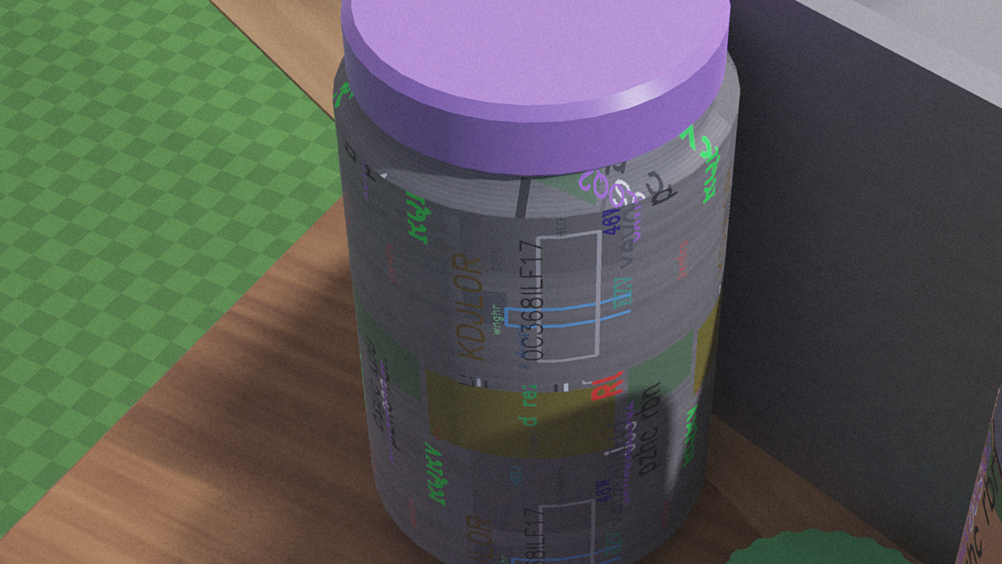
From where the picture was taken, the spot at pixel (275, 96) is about 2.025 meters away.
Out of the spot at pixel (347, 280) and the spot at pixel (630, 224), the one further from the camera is the spot at pixel (347, 280).
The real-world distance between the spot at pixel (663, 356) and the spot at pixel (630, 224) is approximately 0.038 meters.
